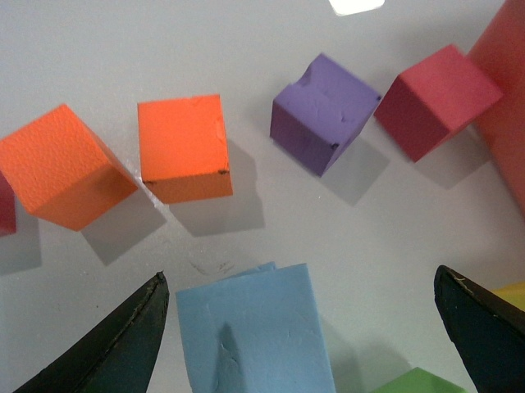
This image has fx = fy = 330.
**Question:** If the purple cube at <320, 114> is nudged a bit to the left in the camera view, does the horizontal gap between it and the green cube at <418, 381> shrink?
**Answer:** no

**Question:** If the photo were rotated 90 degrees clockwise, which would be further left: the purple cube at <320, 114> or the green cube at <418, 381>?
**Answer:** the green cube

**Question:** If someone at the camera is told to take the rightmost of the two, which do they pick, the purple cube at <320, 114> or the green cube at <418, 381>?
**Answer:** the green cube

